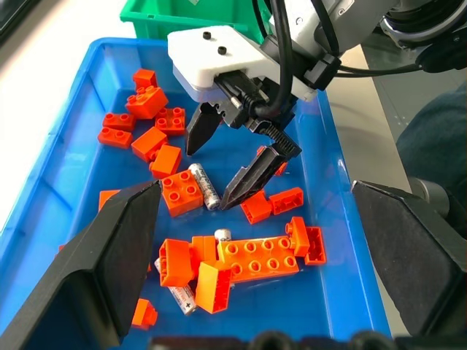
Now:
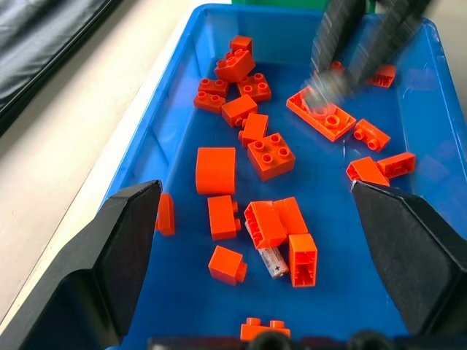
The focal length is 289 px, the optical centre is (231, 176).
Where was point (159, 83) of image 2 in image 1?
[51, 127]
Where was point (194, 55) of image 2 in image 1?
[93, 90]
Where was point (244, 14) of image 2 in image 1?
[145, 48]
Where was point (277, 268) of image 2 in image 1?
[188, 305]
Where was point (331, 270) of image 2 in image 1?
[241, 297]
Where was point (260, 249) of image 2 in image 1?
[171, 288]
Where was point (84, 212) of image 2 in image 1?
out of view
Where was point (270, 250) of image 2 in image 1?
[180, 288]
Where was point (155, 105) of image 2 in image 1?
[47, 152]
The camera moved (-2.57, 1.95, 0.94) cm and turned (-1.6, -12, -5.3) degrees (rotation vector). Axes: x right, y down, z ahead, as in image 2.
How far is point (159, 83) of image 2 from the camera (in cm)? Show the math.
Same point in image 1: (51, 127)
Lens distortion: small
Without the rotation = (51, 127) rotated by (1.6, 12, 5.3) degrees = (130, 111)
Parallax in x = 130 - 159 = -29 px
Pixels from centre = 130 - 231 = -101 px
Depth = (focal length * move right - pixels from centre * move ahead) / parallax = (289 * (-2.57) - (-101) * 0.94) / (-29) = (-742.73 - (-94.94)) / (-29) = -647.79 / (-29) = 22.3 cm
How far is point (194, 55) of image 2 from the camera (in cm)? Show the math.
Same point in image 1: (93, 90)
Lens distortion: small
Without the rotation = (93, 90) rotated by (1.6, 12, 5.3) degrees = (169, 78)
Parallax in x = 169 - 194 = -25 px
Pixels from centre = 169 - 231 = -62 px
Depth = (focal length * move right - pixels from centre * move ahead) / parallax = (289 * (-2.57) - (-62) * 0.94) / (-25) = (-742.73 - (-58.28)) / (-25) = -684.45 / (-25) = 27.4 cm
